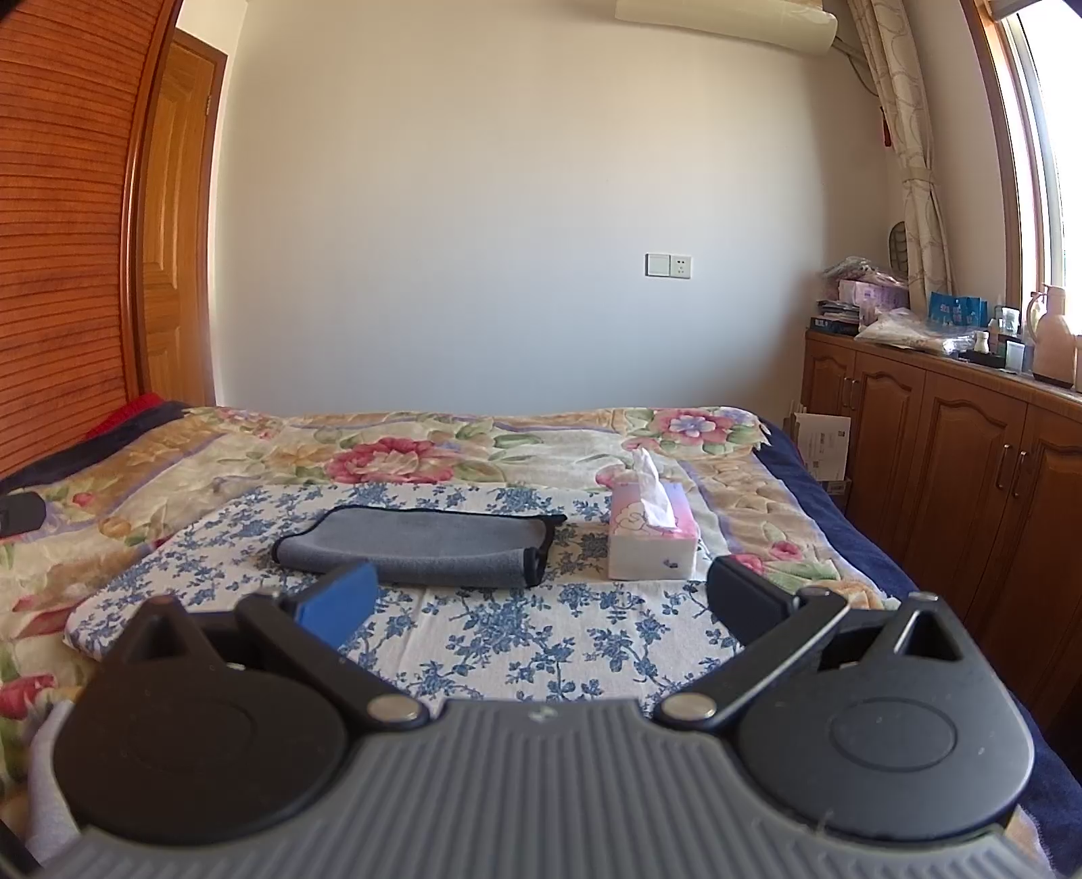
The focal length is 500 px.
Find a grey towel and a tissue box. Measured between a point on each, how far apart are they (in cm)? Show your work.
Grey towel: pixel (445, 560), depth ≈ 48.0 cm
Tissue box: pixel (640, 550), depth ≈ 48.9 cm
Gap in the image plane ≈ 19.4 cm
Depth gap = 48.9 - 48.0 = 0.9 cm
Distance = √(gap in the image plane² + depth gap²) = √(19.4² + 0.9²) = 19.4 cm
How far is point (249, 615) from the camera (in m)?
0.07
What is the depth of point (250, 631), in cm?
7.3
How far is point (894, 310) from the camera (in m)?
1.33
